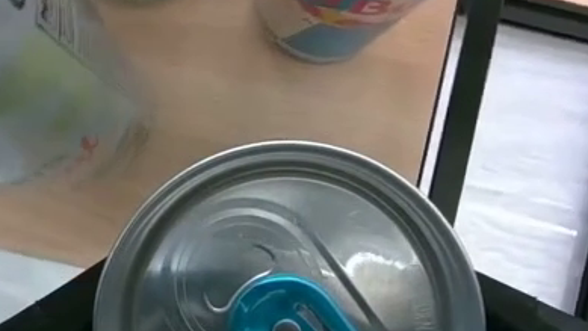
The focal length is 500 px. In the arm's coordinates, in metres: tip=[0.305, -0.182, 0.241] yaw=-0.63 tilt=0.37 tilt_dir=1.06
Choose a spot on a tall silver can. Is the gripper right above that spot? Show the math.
Tall silver can: pixel (289, 322)
Where the gripper would land: (282, 269)
Error right in the picture: about 0.000 m
Error up in the picture: about -0.001 m
Picture right, in the arm's axes = (cos(yaw), sin(yaw)) = (cos(-0.63), sin(-0.63)) = (0.808, -0.589)
Picture up, in the arm's axes = (-sin(yaw), cos(yaw)) = (0.589, 0.808)
Move = error right * picture right + error up * picture up = 0.000 * (0.808, -0.589) + (-0.001) * (0.589, 0.808) = (-0.001, -0.001) m
Goal = tip + move = (0.305, -0.182) + (-0.001, -0.001) = (0.304, -0.183) m
Length of the move = sqrt((-0.001)^2 + (-0.001)^2) = 0.001 m
Lined up (within 0.02 m)? 0.001 < 0.02, so yes
